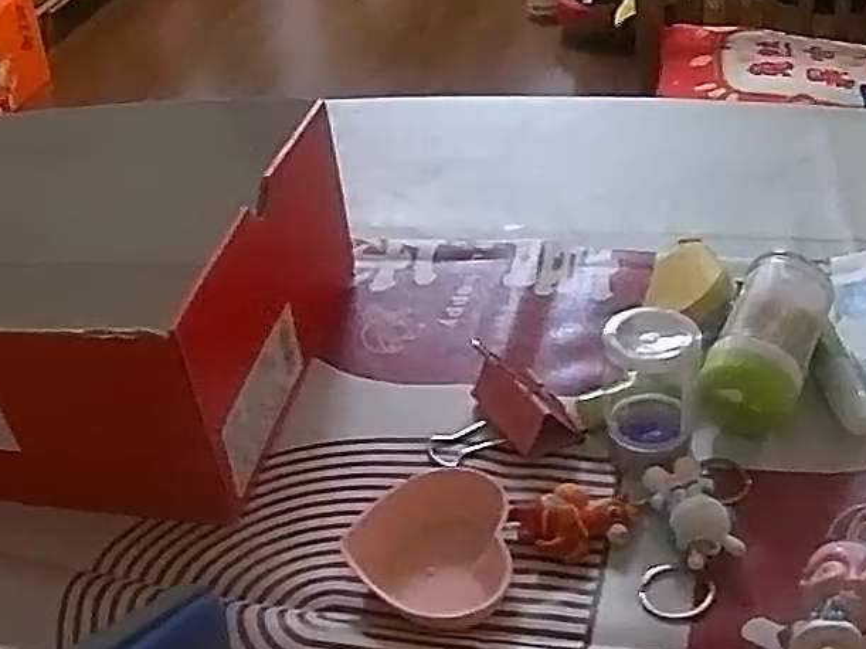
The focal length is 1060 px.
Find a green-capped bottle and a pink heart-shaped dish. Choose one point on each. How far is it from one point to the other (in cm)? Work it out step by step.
Green-capped bottle: at (768, 349), depth ≈ 46.3 cm
Pink heart-shaped dish: at (435, 550), depth ≈ 42.3 cm
Difference across the image ≈ 16.4 cm
Depth difference = 46.3 - 42.3 = 4.0 cm
Total distance = sqrt(difference across the image^2 + depth difference^2) = sqrt(16.4^2 + 4.0^2) = 16.9 cm
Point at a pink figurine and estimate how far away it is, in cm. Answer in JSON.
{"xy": [839, 590], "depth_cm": 37.2}
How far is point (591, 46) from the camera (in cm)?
275.8
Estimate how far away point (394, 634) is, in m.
0.395
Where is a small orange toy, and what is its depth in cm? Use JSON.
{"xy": [577, 519], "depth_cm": 43.1}
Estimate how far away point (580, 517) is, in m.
0.433
